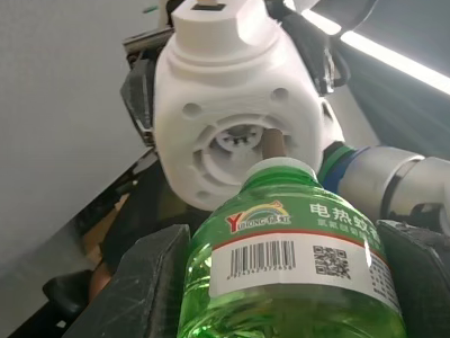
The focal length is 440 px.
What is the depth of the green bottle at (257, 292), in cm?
8.2
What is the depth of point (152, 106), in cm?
14.9
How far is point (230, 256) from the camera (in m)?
0.08
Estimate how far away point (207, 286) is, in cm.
7.9
